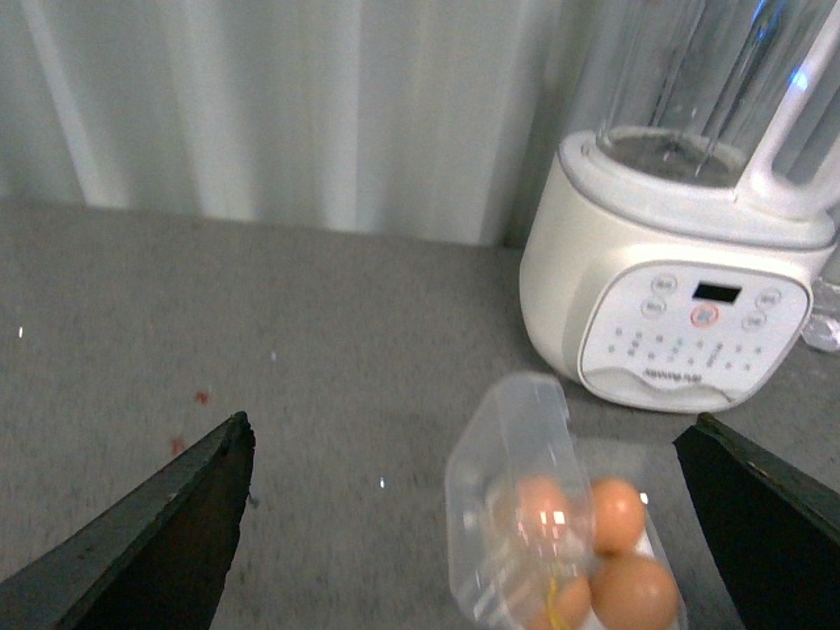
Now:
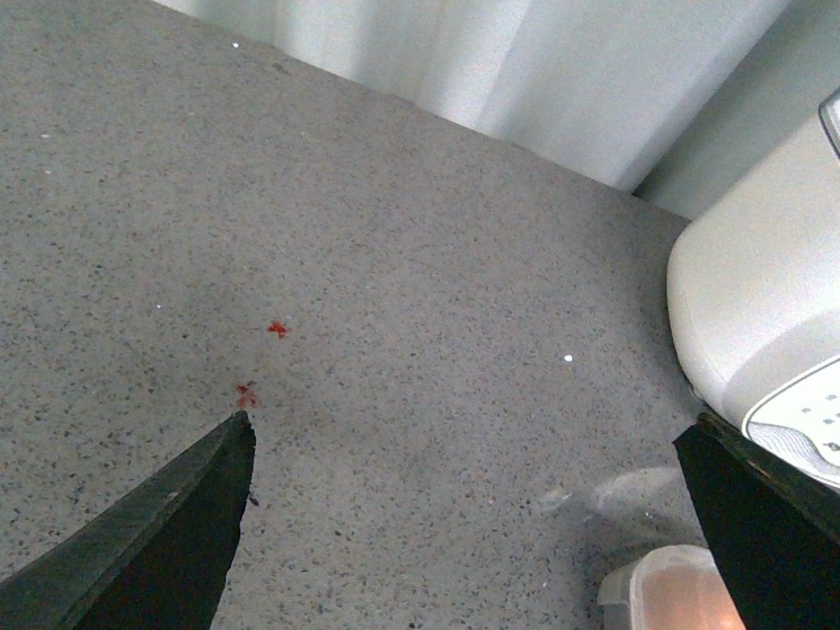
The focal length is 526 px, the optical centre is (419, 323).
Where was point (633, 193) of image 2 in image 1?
[501, 245]
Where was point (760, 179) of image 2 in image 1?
[539, 201]
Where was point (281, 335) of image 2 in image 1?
[204, 401]
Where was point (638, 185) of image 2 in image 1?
[502, 238]
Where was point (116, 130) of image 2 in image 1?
[70, 295]
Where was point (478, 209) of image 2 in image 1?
[363, 285]
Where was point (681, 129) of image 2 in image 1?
[505, 186]
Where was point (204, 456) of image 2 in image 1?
on the gripper
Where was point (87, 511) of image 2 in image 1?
[58, 539]
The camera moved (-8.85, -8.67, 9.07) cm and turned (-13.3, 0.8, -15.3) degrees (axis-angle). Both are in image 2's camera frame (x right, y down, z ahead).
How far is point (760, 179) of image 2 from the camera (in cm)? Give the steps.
Same point in image 1: (539, 201)
Lens distortion: small
Without the rotation = (539, 201) rotated by (13.3, -0.8, 15.3) degrees = (587, 104)
Parallax in x = 587 − 760 = -173 px
Pixels from centre = 587 − 419 = 168 px
Depth = (focal length × move right − pixels from centre × move ahead) / parallax = (526 × (-8.85) − 168 × 9.07) / (-173) = (-4655.1 − 1523.76) / (-173) = -6178.86 / (-173) = 35.7 cm
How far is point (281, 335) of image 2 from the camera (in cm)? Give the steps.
Same point in image 1: (204, 401)
Lens distortion: small
Without the rotation = (204, 401) rotated by (13.3, -0.8, 15.3) degrees = (197, 219)
Parallax in y = 219 − 335 = -116 px
Pixels from centre = 219 − 323 = -104 px
Depth = (focal length × move down − pixels from centre × move ahead) / parallax = (526 × (-8.67) − (-104) × 9.07) / (-116) = (-4560.42 − (-943.28)) / (-116) = -3617.14 / (-116) = 31.2 cm
